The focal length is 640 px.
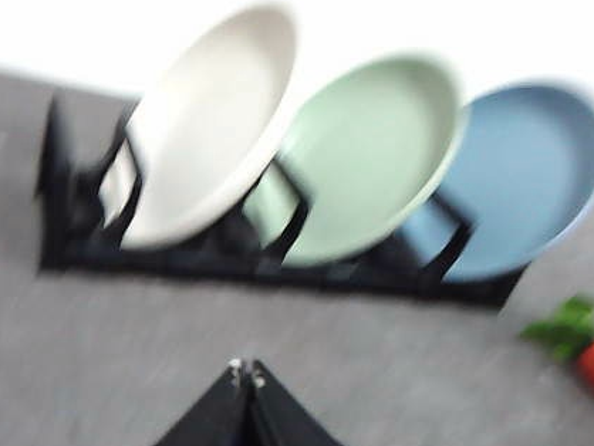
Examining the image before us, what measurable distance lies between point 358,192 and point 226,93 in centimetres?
13.1

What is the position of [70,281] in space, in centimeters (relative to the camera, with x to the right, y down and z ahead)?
(-14.9, 3.9, 41.4)

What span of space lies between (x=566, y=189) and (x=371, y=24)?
1.323ft

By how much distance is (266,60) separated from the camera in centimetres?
47.8

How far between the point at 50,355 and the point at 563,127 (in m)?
0.470

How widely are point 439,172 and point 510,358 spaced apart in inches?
6.59

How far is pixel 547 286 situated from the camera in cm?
68.2

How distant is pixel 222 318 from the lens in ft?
1.436

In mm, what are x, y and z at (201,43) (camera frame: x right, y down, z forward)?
(-78, -145, 523)

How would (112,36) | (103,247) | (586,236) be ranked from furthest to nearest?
1. (586,236)
2. (112,36)
3. (103,247)

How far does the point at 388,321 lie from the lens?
0.512m

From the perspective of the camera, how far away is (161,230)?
42.2 centimetres

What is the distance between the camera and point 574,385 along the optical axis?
522 millimetres

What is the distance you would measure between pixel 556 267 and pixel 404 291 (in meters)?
0.269

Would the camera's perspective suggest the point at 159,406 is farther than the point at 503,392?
No

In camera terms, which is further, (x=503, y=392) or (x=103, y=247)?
(x=503, y=392)

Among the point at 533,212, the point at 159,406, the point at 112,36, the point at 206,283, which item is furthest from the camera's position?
the point at 112,36

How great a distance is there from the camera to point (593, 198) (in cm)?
52.4

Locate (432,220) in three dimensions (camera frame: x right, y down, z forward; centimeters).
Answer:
(12.3, -0.2, 60.2)

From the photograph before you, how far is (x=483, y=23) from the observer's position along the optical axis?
3.026ft

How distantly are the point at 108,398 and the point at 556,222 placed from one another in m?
0.380

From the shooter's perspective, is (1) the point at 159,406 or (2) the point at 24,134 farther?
(2) the point at 24,134

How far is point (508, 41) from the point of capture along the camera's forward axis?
95.3 centimetres
